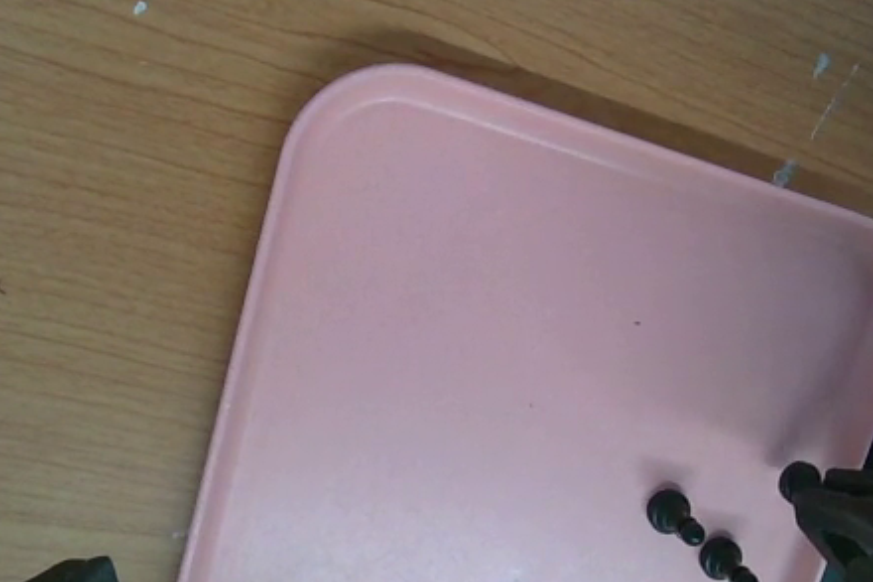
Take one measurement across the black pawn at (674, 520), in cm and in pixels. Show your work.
Actual size ≈ 2.0 cm
Edges: (659, 493), (688, 545)
Apparent size = √((688 − 659)² + (545 − 493)²) = 60 px
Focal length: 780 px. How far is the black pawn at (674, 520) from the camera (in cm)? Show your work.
Depth = focal length × actual size / apparent size = 780 × 2.0 / 60 = 26.0 cm
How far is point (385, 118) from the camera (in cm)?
22.8
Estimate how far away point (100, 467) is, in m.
0.234
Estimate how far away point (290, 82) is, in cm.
22.4
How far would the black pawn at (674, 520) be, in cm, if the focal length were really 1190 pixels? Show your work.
Depth = focal length × actual size / apparent size = 1190 × 2.0 / 60 = 39.7 cm
